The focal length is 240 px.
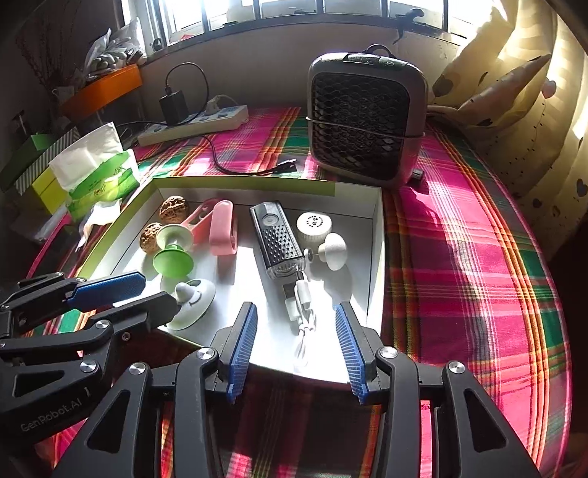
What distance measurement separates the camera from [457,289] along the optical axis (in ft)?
0.49

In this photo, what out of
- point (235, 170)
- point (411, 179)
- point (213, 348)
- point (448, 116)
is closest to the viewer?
point (213, 348)

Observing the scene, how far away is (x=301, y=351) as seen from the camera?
0.13 meters

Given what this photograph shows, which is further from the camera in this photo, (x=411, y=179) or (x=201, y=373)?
(x=411, y=179)

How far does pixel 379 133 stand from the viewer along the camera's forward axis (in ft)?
0.60

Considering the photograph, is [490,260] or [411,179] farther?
[411,179]

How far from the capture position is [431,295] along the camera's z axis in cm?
14.8

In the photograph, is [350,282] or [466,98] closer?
[350,282]

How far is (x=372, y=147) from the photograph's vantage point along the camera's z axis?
19.7 cm

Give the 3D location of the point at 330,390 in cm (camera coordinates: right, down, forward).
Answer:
(2.1, 8.8, 11.6)

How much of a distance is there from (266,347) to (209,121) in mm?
393

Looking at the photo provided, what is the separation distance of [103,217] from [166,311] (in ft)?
0.73

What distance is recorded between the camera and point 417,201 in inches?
8.51

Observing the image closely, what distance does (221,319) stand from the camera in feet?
0.49

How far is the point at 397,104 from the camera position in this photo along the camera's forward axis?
0.517 feet

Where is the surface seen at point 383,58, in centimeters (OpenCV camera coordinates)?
(7.5, -15.5, 14.6)

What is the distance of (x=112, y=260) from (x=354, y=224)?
236 mm

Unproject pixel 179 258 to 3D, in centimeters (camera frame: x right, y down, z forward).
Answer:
(-8.6, 1.4, 16.2)

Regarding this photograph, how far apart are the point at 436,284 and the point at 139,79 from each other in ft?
2.56

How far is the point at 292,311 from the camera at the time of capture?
149 millimetres

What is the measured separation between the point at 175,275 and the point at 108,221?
164mm

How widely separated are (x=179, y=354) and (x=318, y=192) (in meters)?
0.17

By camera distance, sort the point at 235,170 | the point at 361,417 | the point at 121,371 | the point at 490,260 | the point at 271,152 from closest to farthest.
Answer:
the point at 361,417
the point at 121,371
the point at 490,260
the point at 235,170
the point at 271,152
